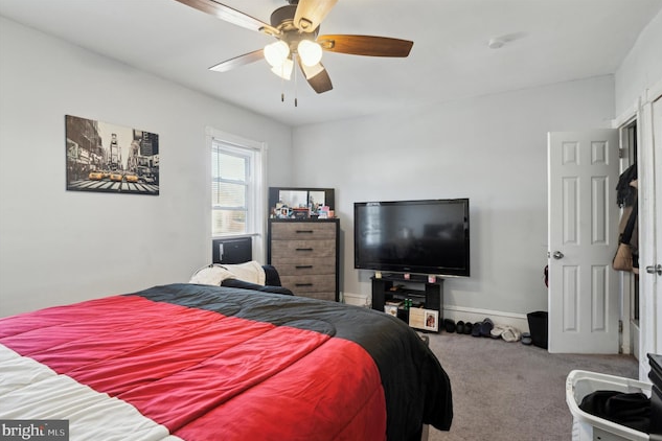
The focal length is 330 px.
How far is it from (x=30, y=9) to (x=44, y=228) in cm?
146

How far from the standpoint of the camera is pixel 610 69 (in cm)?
303

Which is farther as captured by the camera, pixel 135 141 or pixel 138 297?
pixel 135 141

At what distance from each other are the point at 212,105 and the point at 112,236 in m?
1.78

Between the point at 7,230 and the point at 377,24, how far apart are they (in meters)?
2.89

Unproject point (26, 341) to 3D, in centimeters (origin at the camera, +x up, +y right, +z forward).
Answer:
(-46, -116, 125)

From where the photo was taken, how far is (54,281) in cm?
245

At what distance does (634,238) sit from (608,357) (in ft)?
3.51

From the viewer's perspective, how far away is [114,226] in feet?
9.21

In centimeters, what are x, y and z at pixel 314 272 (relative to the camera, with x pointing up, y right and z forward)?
(-65, -21, 415)

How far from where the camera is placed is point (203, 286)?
2177mm

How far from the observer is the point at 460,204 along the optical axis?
3.55 m

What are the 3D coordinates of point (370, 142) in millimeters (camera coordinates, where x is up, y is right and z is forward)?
(1046, 533, 4401)

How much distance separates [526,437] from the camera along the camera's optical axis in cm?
186

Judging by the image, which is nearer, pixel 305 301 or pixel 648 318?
pixel 305 301

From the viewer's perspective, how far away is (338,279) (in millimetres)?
4265

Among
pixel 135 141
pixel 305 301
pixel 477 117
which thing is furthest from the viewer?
pixel 477 117

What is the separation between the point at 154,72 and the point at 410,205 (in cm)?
294

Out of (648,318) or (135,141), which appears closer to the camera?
(648,318)

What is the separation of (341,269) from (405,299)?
40.1 inches

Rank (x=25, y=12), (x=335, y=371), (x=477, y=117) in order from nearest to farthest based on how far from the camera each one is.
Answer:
(x=335, y=371)
(x=25, y=12)
(x=477, y=117)

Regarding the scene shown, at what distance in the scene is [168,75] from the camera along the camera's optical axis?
3127 millimetres

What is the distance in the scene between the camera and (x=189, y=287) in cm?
216
